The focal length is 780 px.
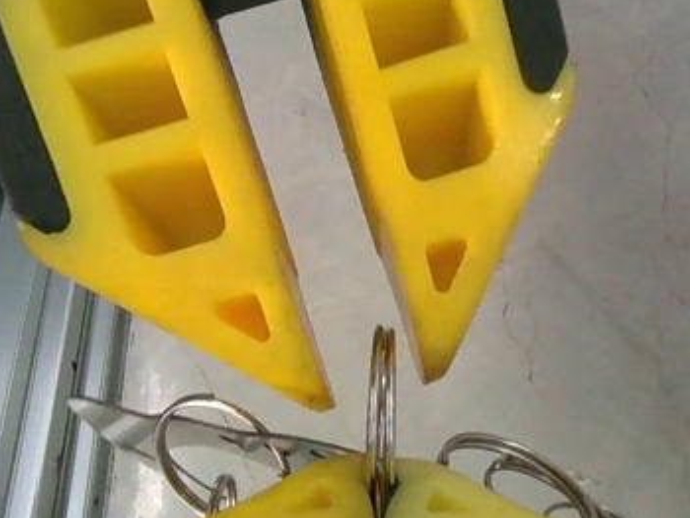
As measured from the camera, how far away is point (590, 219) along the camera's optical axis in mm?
316

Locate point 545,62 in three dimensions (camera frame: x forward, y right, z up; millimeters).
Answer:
(86, 23, 22)

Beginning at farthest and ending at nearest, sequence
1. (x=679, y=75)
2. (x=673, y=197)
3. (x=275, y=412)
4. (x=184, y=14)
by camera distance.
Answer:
(x=679, y=75), (x=673, y=197), (x=275, y=412), (x=184, y=14)

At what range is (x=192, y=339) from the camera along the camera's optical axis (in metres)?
0.087

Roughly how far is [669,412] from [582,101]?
147 mm

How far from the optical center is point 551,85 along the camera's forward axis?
0.086m

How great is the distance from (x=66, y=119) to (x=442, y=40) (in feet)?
0.144

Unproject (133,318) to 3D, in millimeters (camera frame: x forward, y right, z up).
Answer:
(315, -85, -23)

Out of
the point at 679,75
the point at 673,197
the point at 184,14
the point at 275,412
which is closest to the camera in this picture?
the point at 184,14

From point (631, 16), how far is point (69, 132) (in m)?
0.352

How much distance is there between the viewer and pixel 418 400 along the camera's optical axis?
0.931 feet

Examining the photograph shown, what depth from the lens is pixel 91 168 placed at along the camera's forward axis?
0.276 feet

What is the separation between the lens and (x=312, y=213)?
33.1cm

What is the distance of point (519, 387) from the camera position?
28.3 cm

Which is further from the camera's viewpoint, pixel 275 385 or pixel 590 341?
pixel 590 341

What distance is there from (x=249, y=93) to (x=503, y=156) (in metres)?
0.299

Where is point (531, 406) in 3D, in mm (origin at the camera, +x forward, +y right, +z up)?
(279, 67, -53)

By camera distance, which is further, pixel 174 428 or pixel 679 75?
pixel 679 75

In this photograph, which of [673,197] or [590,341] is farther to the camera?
[673,197]

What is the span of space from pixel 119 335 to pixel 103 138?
0.240 m

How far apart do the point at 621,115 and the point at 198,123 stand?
29.7cm

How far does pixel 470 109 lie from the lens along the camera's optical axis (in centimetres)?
9.0

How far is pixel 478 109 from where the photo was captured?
0.089 meters
